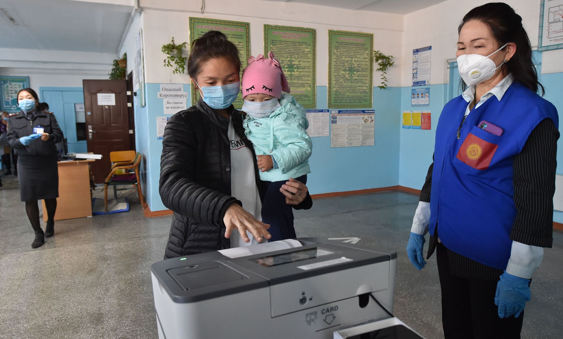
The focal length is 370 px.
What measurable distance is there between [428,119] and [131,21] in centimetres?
486

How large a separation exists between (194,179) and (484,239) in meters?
0.98

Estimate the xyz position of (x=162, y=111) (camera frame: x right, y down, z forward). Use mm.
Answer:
(-1525, -737, 4785)

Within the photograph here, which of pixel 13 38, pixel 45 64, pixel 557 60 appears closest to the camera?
pixel 557 60

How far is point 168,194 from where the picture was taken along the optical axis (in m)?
0.98

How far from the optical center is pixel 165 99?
4774 millimetres

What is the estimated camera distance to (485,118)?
1265 millimetres

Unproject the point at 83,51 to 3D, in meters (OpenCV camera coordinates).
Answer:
(-4.99, -2.97, 9.41)

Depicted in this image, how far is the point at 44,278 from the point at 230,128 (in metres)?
2.70

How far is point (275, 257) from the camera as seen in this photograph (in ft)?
2.51

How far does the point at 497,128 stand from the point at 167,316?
1.12 meters

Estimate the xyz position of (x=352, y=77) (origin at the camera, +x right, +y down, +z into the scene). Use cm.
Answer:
(110, -144, 584)

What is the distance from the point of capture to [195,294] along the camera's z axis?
580 millimetres

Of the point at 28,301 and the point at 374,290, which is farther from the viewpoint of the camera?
the point at 28,301

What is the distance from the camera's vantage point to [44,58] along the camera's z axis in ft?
29.8

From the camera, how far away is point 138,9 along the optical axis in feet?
15.0

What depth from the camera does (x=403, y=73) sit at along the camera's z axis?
612 cm

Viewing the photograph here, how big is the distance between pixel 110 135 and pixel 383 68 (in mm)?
5350

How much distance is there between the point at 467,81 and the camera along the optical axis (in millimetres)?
1383

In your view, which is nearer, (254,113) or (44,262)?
(254,113)

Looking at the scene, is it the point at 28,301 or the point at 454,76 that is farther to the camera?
the point at 454,76

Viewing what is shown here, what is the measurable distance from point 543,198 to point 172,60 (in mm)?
4431

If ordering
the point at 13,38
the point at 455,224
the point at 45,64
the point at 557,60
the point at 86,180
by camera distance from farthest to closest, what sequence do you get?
the point at 45,64
the point at 13,38
the point at 86,180
the point at 557,60
the point at 455,224
